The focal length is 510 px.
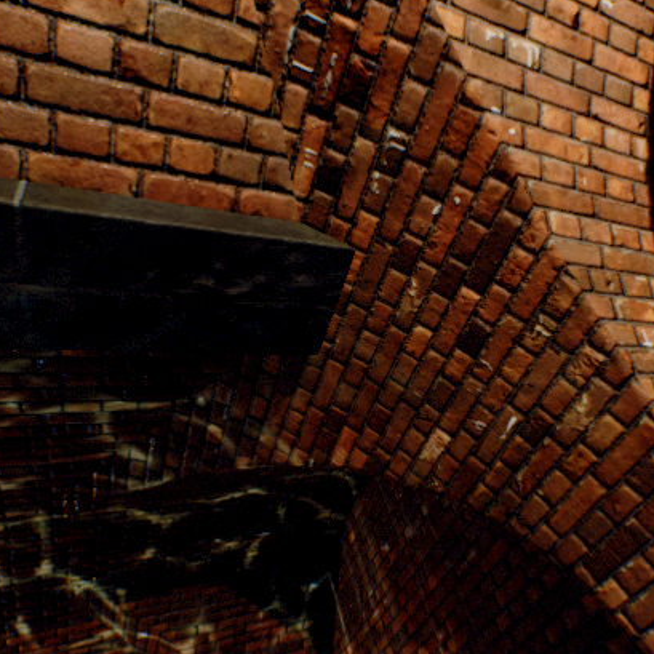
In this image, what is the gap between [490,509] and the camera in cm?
206

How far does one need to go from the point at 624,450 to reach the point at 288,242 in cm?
136

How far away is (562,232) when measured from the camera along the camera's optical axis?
1.60 m

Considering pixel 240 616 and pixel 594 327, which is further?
pixel 240 616

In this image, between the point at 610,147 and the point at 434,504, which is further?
the point at 434,504

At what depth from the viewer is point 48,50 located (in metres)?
1.56

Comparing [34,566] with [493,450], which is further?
[34,566]

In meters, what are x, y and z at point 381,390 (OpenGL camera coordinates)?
(0.25, -0.28, -2.23)

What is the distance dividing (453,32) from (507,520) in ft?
5.85

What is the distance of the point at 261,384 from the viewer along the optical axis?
8.27 ft

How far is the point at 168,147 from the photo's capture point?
1757 millimetres

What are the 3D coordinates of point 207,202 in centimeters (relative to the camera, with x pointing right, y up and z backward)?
(-40, 44, -187)

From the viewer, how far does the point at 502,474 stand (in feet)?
6.46

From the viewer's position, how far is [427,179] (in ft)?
5.68

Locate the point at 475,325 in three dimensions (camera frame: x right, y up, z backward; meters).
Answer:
(0.56, 0.01, -1.85)

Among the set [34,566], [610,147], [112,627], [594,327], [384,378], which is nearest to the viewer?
[594,327]

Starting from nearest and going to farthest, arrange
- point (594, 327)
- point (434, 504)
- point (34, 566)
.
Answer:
1. point (594, 327)
2. point (434, 504)
3. point (34, 566)

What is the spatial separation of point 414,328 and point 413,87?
0.87 meters

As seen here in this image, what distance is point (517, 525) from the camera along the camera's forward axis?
1973mm

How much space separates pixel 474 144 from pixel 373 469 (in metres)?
1.55

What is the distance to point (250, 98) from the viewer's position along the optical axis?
1756mm

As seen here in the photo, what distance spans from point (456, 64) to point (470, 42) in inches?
3.5

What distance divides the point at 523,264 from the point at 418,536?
2.37 metres
